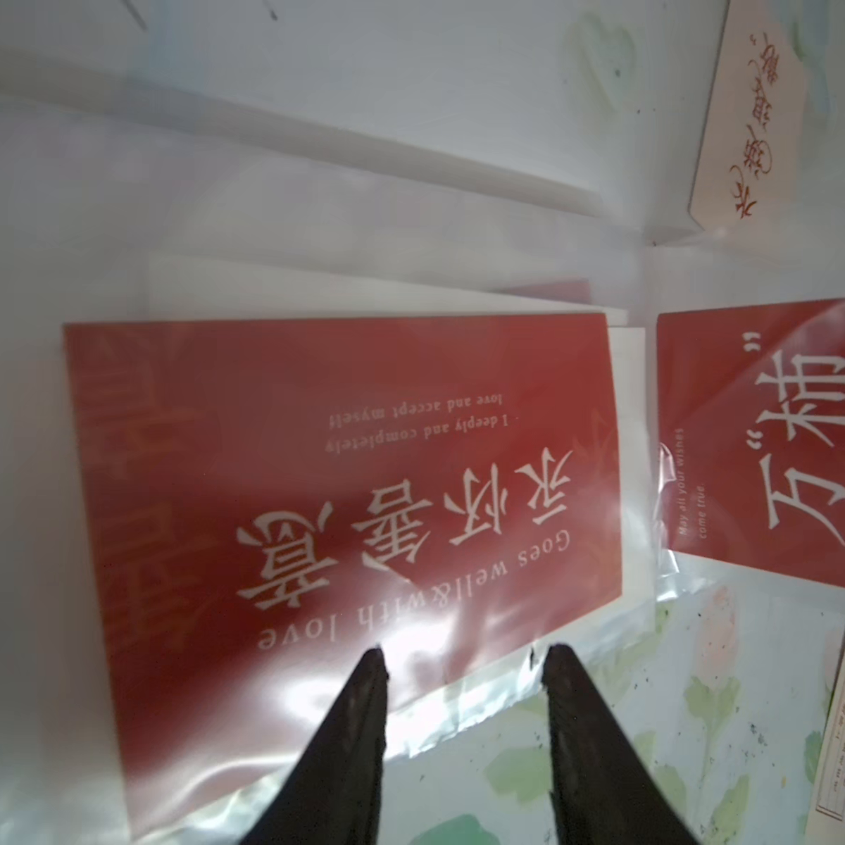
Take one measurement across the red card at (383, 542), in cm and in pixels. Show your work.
Physical size ≈ 14.4 cm
Edges: (96, 580), (619, 512)
Size in the image = √((619 - 96)² + (580 - 512)²) = 527 px
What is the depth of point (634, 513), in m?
0.179
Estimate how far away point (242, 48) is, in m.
0.115
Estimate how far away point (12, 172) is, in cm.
9.1
